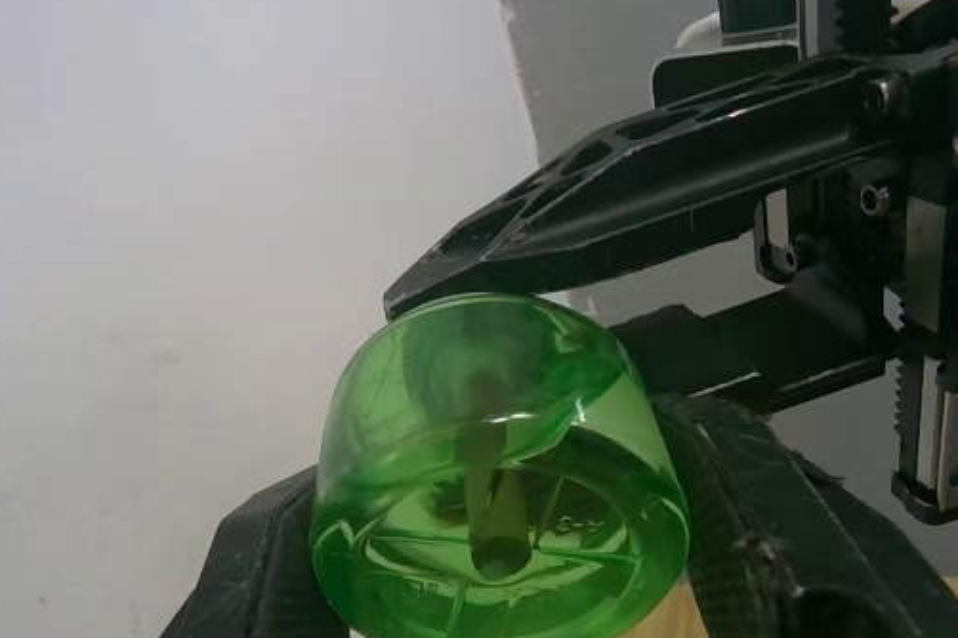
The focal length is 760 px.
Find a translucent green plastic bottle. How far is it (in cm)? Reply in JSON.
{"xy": [502, 514], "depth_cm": 8.3}
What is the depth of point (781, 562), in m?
0.065
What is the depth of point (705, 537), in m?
0.082
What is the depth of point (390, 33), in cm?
40.6
